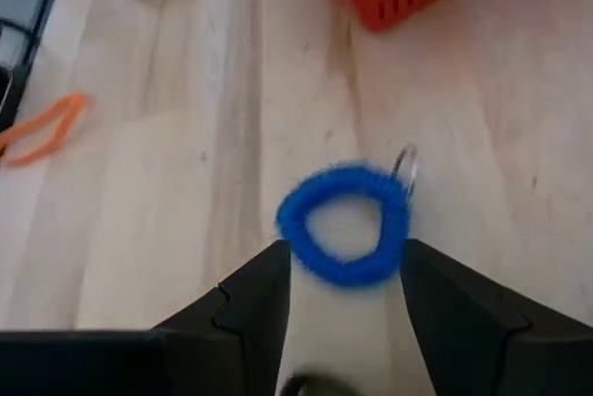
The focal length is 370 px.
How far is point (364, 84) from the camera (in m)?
0.17
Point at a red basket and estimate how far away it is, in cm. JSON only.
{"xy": [384, 0], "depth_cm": 15.4}
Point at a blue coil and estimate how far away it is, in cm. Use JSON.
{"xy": [346, 179], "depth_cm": 13.8}
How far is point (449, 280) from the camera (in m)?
0.08
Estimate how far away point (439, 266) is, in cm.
8.4
